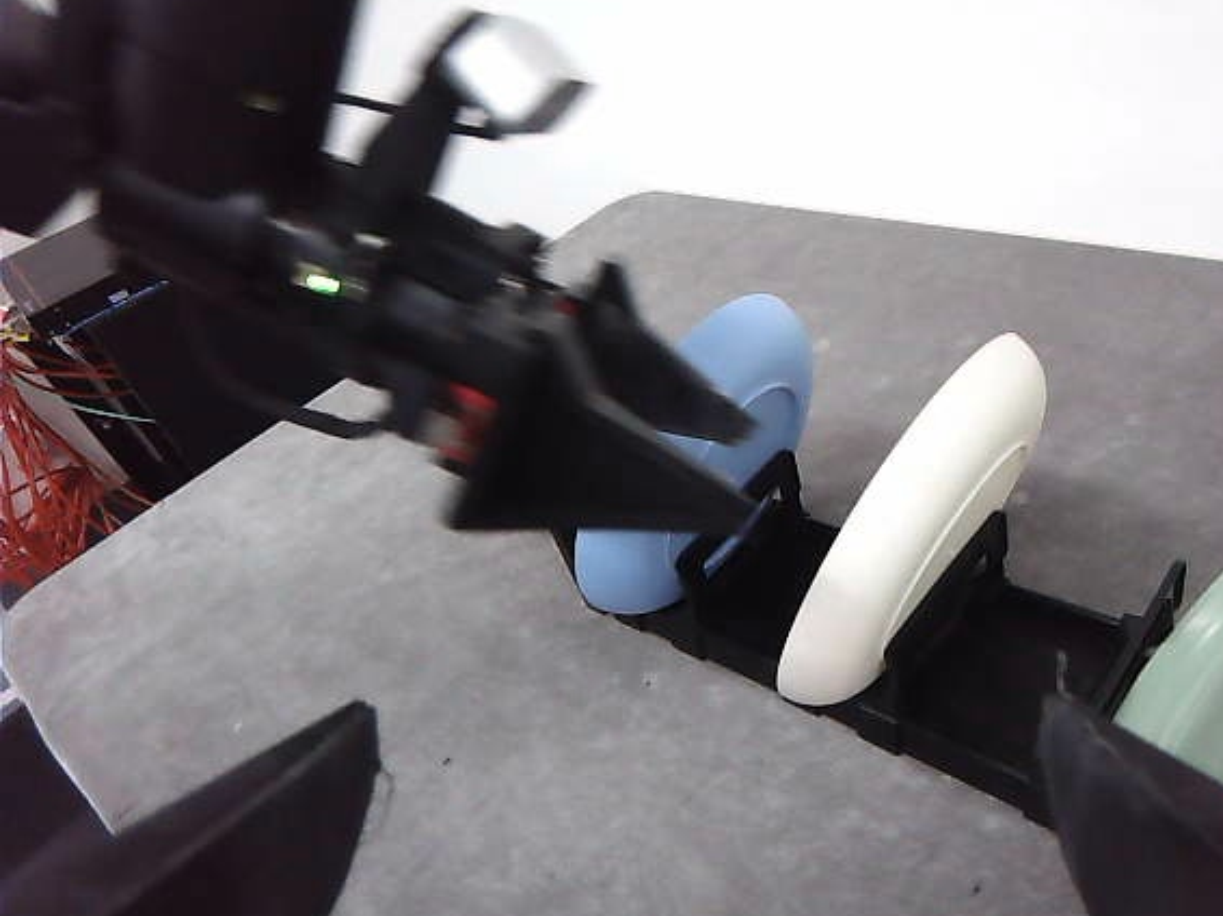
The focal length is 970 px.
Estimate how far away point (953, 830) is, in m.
0.453
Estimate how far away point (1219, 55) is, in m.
0.651
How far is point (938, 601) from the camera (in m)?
0.474
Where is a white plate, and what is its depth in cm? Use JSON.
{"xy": [958, 461], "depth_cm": 38.3}
